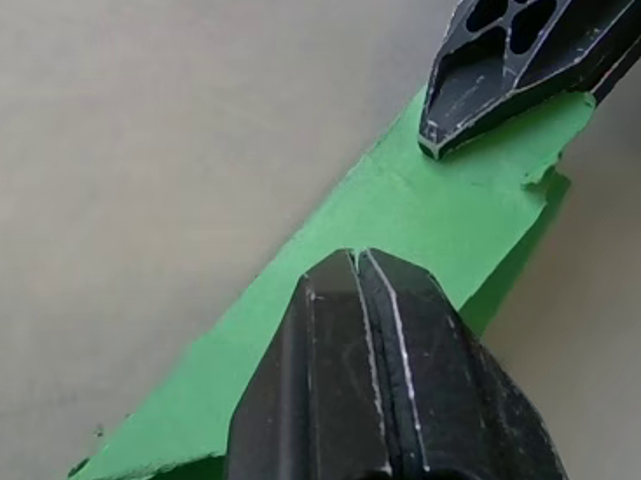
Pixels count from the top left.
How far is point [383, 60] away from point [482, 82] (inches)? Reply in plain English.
Close to 1.2 inches.
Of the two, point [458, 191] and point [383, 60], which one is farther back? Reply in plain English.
The more distant is point [383, 60].
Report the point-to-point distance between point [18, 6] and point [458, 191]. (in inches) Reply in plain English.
About 4.0 inches.
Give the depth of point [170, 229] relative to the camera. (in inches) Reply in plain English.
Approximately 4.9 inches.
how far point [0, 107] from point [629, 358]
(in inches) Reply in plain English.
I get 5.1 inches.
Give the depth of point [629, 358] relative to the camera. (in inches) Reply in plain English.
Looks like 5.2 inches.
